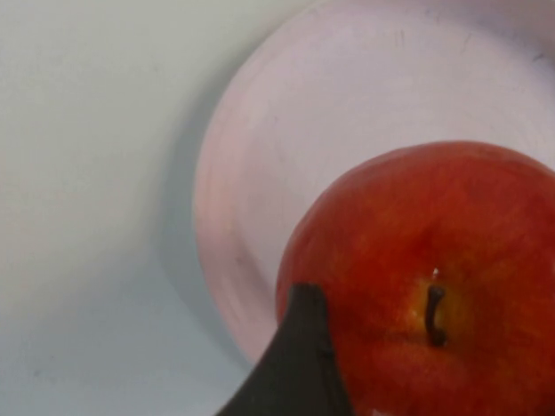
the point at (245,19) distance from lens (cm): 25.1
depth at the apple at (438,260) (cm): 11.0
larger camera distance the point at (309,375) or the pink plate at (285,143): pink plate at (285,143)
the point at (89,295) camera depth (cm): 27.4
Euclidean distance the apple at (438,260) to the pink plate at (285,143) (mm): 145
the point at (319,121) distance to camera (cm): 24.3
